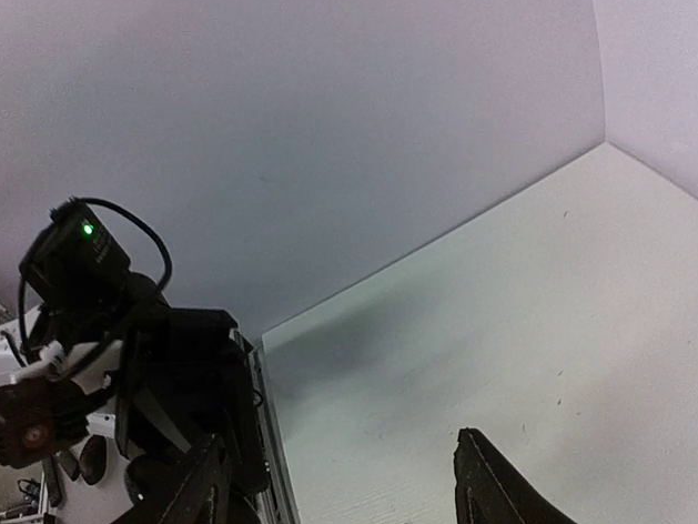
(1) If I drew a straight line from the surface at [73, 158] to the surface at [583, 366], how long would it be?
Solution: About 63.5cm.
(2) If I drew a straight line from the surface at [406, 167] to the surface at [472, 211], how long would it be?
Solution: About 15.0cm.
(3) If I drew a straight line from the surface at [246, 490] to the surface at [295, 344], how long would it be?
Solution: About 42.2cm.
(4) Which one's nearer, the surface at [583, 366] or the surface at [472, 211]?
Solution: The surface at [583, 366].
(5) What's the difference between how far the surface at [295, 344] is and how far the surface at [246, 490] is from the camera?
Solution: About 42.0cm.
